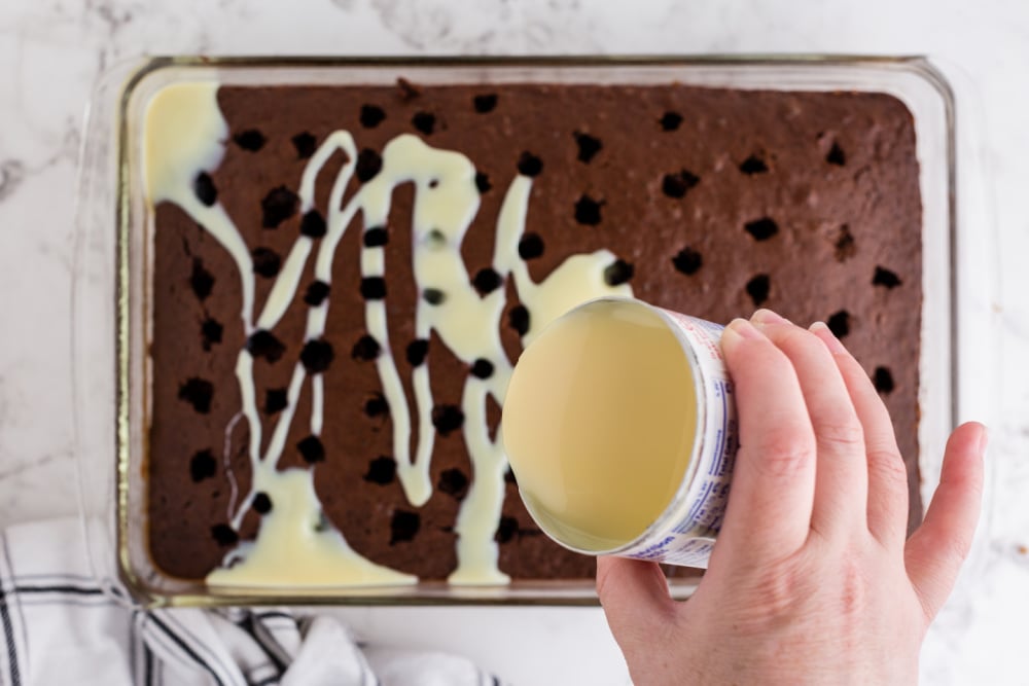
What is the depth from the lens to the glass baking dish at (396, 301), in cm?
91.5
